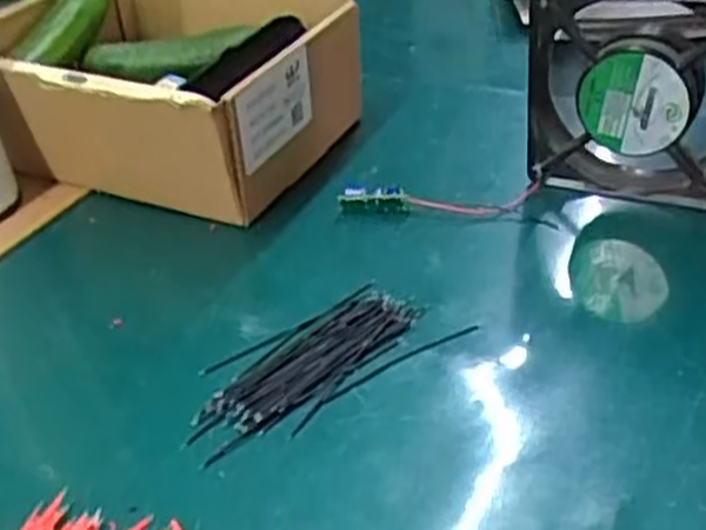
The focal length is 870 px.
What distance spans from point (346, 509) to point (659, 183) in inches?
11.18

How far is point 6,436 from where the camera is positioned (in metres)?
0.396

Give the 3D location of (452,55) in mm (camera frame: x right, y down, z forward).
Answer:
(80, -167, 696)

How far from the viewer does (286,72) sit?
1.690ft

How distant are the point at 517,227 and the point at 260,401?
18.7cm

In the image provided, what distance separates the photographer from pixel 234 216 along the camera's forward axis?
51.8cm

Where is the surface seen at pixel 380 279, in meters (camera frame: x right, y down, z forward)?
(0.015, 0.008, 0.459)

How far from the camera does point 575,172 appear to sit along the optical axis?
516mm

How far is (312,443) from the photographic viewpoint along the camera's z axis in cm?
37.4

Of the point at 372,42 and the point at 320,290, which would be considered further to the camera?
the point at 372,42

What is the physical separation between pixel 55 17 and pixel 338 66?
19.6 cm

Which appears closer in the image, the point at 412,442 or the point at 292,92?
the point at 412,442

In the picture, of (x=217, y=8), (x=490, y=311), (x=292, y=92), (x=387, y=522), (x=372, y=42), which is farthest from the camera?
(x=372, y=42)

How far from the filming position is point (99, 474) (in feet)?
1.217

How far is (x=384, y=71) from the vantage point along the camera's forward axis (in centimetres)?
69.2

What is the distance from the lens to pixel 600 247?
1.711 feet

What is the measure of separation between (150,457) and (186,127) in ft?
0.635

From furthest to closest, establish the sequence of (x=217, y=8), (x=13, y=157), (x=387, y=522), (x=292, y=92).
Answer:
(x=217, y=8) → (x=13, y=157) → (x=292, y=92) → (x=387, y=522)

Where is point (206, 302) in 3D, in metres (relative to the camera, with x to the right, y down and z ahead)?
(-0.076, 0.019, 0.461)

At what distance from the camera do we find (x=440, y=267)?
46.8 cm

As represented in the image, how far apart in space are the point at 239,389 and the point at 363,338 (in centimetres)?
6.4

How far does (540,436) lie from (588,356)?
61mm
